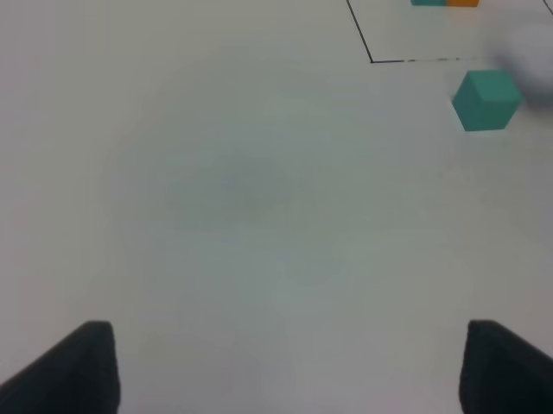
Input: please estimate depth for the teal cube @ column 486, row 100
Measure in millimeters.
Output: 468 millimeters
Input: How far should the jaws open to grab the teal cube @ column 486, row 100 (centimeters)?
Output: 6.3 centimeters
